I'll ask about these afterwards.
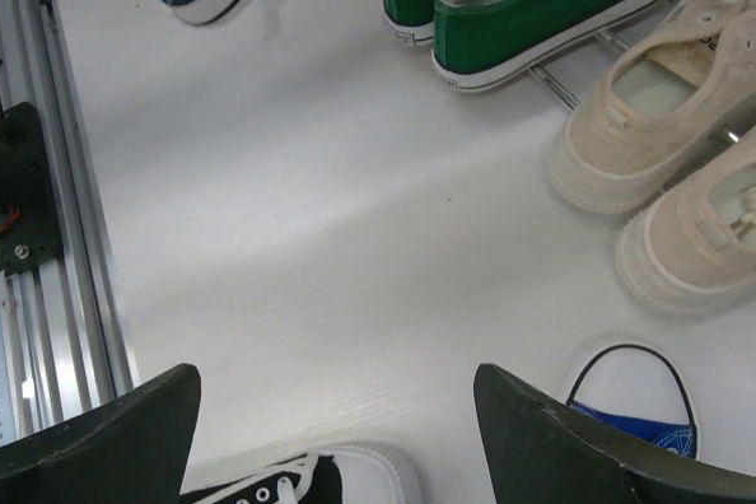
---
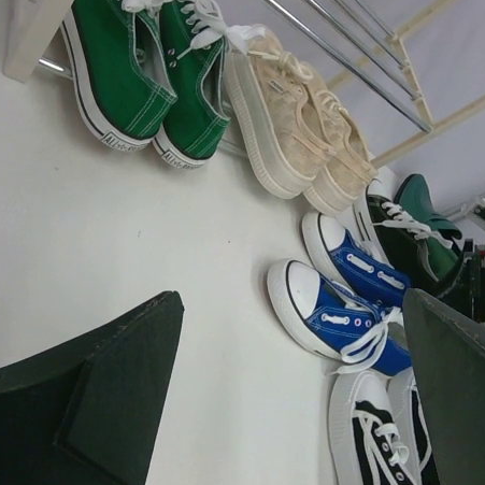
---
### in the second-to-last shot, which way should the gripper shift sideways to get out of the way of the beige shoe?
left

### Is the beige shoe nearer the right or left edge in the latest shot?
right

